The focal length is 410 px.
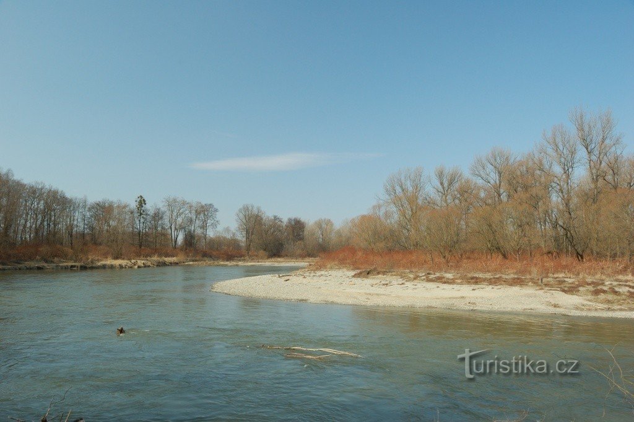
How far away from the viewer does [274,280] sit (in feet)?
115

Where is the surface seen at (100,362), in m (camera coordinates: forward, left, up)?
(10.84, 5.77, -4.05)

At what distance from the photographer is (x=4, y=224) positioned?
2210 inches

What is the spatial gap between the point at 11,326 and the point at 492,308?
2061 centimetres

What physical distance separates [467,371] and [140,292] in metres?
24.0

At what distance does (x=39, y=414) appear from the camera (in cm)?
736

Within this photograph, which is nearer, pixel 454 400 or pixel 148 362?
pixel 454 400

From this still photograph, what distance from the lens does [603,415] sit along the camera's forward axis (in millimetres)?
7246

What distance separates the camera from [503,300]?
2069 centimetres

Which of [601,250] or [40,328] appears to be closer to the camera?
[40,328]

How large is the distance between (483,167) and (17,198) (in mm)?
65586

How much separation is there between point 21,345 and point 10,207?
56676 mm

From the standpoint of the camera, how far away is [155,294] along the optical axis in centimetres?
2689

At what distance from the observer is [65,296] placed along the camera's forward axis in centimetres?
2508

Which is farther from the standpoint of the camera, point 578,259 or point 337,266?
point 337,266

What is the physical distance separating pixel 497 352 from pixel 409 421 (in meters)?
5.70

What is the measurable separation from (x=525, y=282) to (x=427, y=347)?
14.7 meters

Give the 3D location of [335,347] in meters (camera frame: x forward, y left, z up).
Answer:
(12.48, -0.56, -4.19)

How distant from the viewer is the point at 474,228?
124 feet

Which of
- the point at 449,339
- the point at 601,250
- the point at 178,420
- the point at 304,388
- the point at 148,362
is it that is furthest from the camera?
the point at 601,250

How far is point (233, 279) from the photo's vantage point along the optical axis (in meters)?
37.1

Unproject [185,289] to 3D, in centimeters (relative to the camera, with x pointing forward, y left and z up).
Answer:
(3100, 1004, -596)

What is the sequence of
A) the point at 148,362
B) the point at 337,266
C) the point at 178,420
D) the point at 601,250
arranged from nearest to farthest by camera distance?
the point at 178,420 < the point at 148,362 < the point at 601,250 < the point at 337,266
